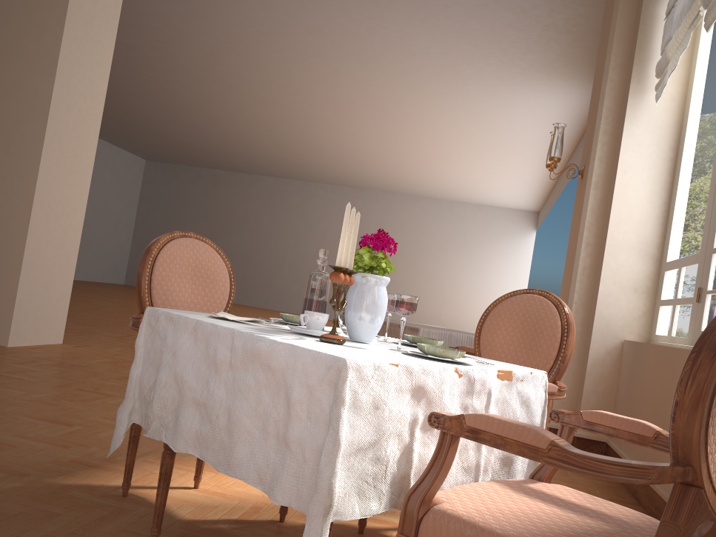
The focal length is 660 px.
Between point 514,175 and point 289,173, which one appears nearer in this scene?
point 514,175

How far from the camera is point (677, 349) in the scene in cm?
304

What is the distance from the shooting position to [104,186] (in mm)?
18946

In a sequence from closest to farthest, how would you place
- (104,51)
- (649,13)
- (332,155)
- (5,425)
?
(5,425) → (649,13) → (104,51) → (332,155)

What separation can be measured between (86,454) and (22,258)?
2.87 metres

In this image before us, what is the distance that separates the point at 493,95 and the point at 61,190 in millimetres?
6371

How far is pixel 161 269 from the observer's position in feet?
7.48

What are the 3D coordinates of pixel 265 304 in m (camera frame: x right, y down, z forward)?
(-2.80, 1.10, 19.87)

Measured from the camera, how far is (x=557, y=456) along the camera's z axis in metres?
1.06

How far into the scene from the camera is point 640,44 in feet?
14.1

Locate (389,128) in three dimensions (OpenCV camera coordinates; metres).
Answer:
(0.58, -2.62, 12.32)

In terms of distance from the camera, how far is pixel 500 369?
159 centimetres

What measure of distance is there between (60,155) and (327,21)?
13.0 ft

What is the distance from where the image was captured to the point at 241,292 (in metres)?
20.0

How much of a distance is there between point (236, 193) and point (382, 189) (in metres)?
4.59

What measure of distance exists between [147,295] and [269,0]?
6252 millimetres

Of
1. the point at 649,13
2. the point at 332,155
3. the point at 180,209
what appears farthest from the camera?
the point at 180,209

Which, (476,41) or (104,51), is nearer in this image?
(104,51)

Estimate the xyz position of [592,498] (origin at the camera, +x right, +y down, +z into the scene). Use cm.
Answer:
(53, 52, 146)

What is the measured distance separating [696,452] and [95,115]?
18.2 feet

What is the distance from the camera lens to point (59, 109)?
512 cm

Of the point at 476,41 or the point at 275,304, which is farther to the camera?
the point at 275,304

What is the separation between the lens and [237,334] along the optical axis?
1.45 metres
